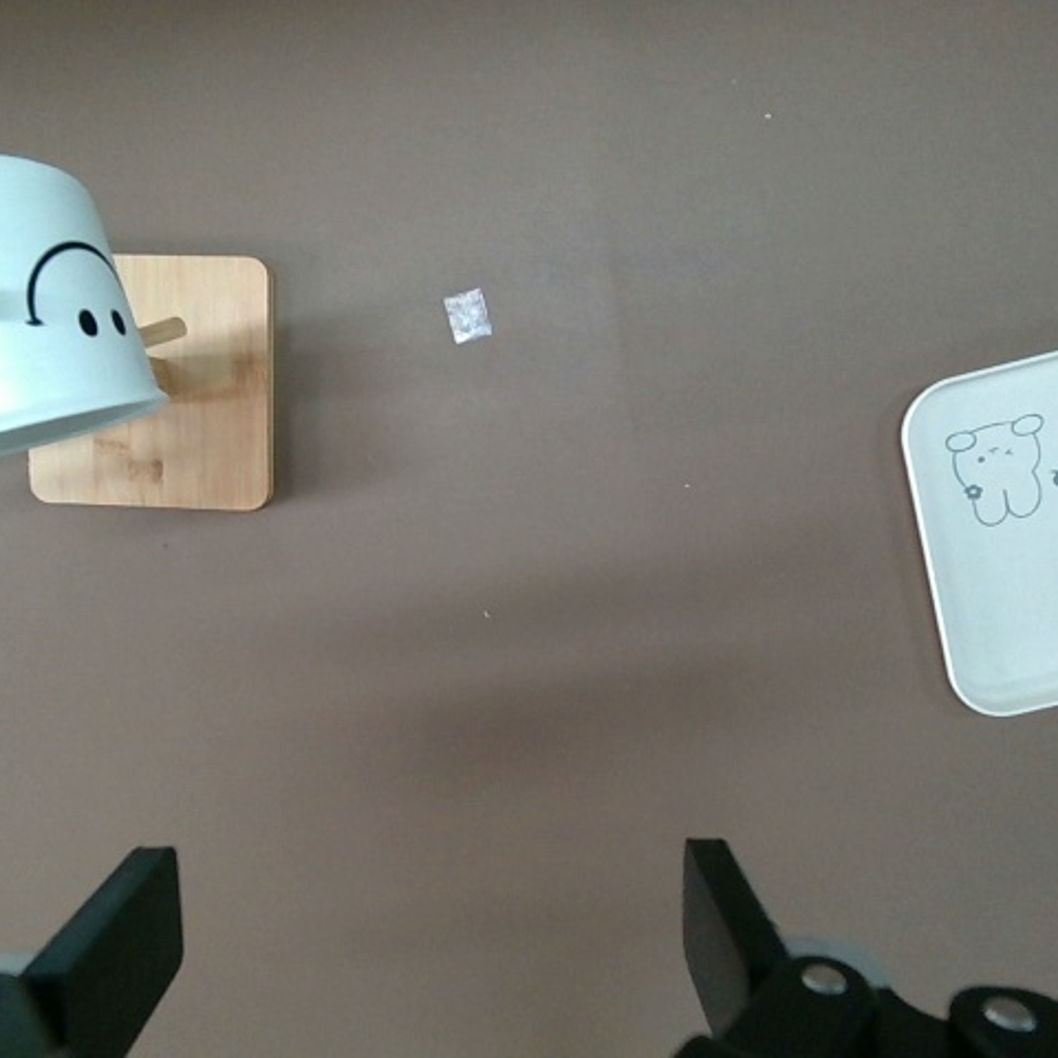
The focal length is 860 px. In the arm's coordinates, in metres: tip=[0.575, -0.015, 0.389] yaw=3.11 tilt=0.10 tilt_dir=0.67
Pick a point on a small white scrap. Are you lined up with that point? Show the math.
Small white scrap: pixel (468, 314)
Where the gripper would land: (521, 542)
Error right in the picture ≈ -0.033 m
Error up in the picture ≈ 0.145 m
Picture right, in the arm's axes = (cos(yaw), sin(yaw)) = (cos(3.11), sin(3.11)) = (-1.000, 0.032)
Picture up, in the arm's axes = (-sin(yaw), cos(yaw)) = (-0.032, -1.000)
Move = error right * picture right + error up * picture up = -0.033 * (-1.000, 0.032) + 0.145 * (-0.032, -1.000) = (0.028, -0.146) m
Target = tip + move = (0.575, -0.015) + (0.028, -0.146) = (0.603, -0.161) m
Distance to move = sqrt(0.028^2 + (-0.146)^2) = 0.149 m
Lined up (within 0.02 m)? 0.149 >= 0.02, so no
